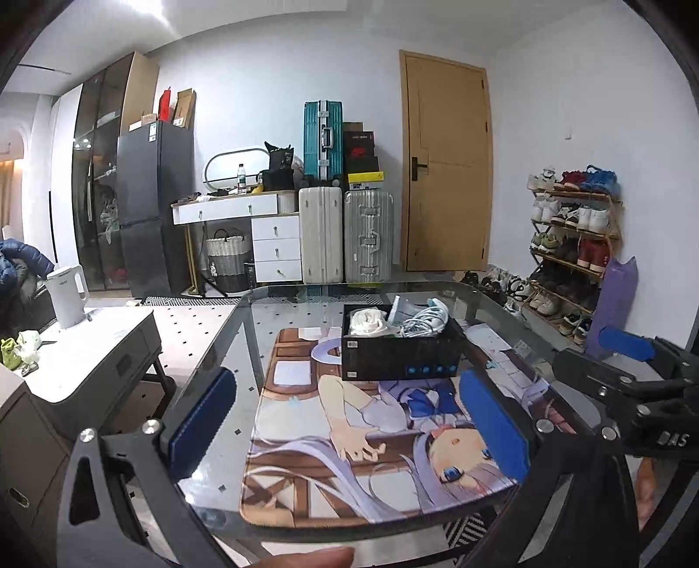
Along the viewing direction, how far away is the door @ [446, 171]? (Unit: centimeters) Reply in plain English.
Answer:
From where the picture was taken, the door @ [446, 171] is about 215.7 cm away.
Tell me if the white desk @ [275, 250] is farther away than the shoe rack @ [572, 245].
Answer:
yes
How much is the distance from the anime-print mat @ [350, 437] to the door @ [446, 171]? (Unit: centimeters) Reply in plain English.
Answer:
Measured in 3D, the distance from the anime-print mat @ [350, 437] to the door @ [446, 171] is 243.3 cm.
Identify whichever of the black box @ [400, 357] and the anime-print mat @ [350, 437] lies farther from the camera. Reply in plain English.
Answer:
Between the anime-print mat @ [350, 437] and the black box @ [400, 357], the one that lies farther from the camera is the black box.
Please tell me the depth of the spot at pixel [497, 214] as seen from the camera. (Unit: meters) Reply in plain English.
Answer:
The estimated depth of the spot at pixel [497, 214] from the camera is 2.216 m.
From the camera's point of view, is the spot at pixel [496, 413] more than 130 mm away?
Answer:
no
